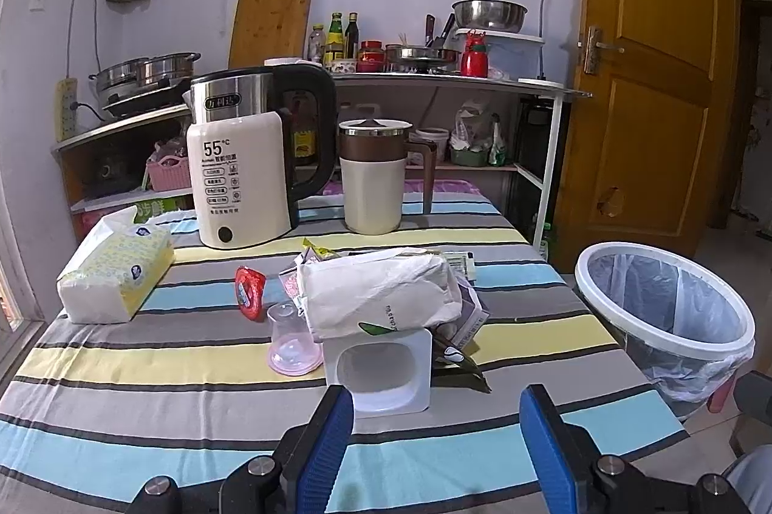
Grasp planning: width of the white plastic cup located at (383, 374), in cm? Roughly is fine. 6
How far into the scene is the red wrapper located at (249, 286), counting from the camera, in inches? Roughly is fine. 11
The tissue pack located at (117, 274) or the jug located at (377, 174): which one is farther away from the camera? jug
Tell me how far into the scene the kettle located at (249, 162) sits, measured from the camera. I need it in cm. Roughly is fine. 37
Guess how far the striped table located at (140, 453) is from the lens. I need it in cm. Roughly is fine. 17
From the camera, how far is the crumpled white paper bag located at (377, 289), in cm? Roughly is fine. 19
